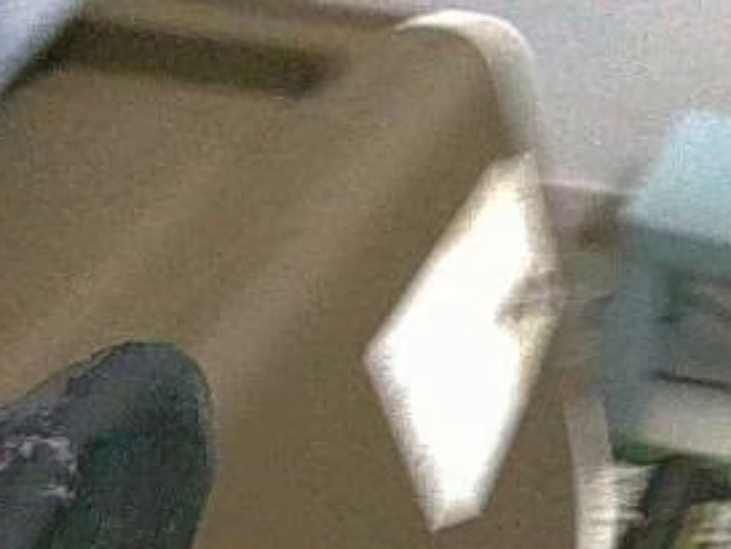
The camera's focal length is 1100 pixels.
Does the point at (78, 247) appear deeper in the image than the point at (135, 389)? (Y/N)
Y
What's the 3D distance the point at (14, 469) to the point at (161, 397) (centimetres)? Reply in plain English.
The point at (14, 469) and the point at (161, 397) sit about 1.8 cm from each other.
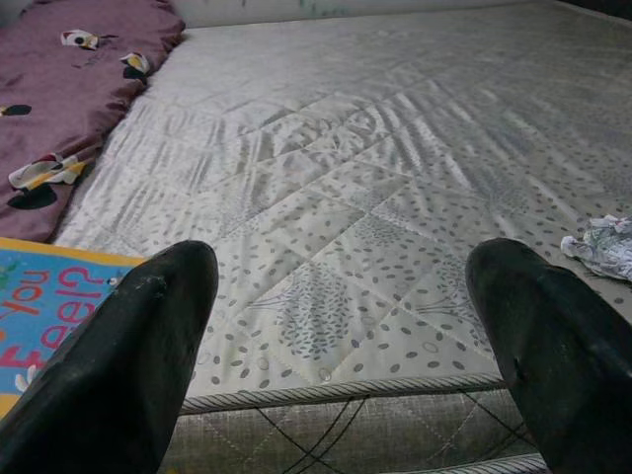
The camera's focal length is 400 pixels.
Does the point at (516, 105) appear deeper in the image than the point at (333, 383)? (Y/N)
Y
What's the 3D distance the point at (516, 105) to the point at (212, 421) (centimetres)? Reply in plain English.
The point at (516, 105) and the point at (212, 421) sit about 66.0 cm from each other.
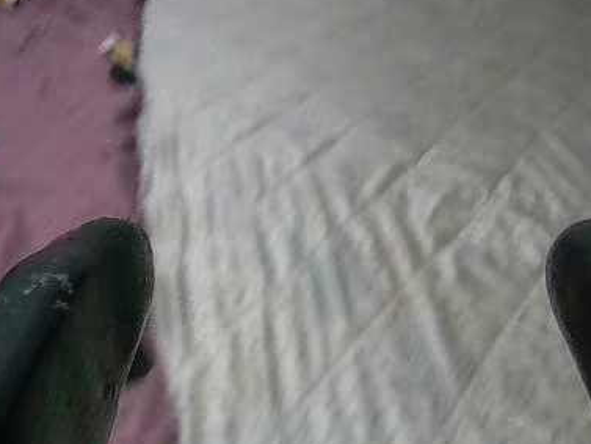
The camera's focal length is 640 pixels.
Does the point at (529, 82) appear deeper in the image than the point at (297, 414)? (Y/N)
Y
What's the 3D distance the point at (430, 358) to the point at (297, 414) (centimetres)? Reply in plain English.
The point at (430, 358) and the point at (297, 414) sit about 11.9 cm from each other.
